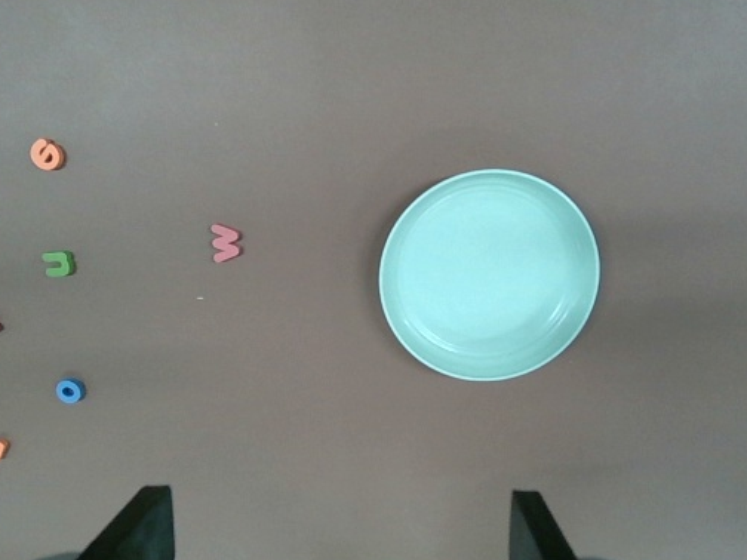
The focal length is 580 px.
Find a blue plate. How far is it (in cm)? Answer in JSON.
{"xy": [491, 258], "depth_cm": 53.1}
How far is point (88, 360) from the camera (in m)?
0.573
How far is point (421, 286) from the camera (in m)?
0.537
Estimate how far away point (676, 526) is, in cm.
61.9
